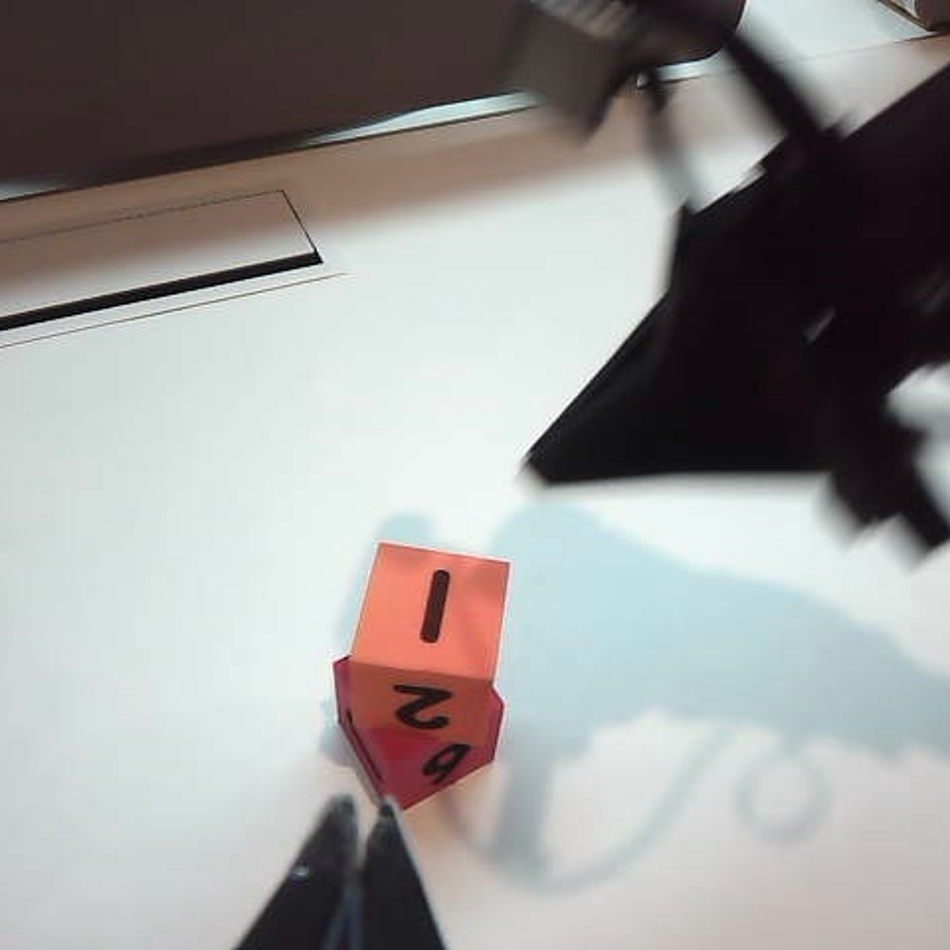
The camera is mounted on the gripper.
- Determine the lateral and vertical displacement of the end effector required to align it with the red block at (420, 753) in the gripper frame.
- left by 0.2 in / down by 7.0 in
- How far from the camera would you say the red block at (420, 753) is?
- 13.5 in
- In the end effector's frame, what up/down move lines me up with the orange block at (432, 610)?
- down by 4.6 in
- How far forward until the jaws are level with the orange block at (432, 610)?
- 7.6 in
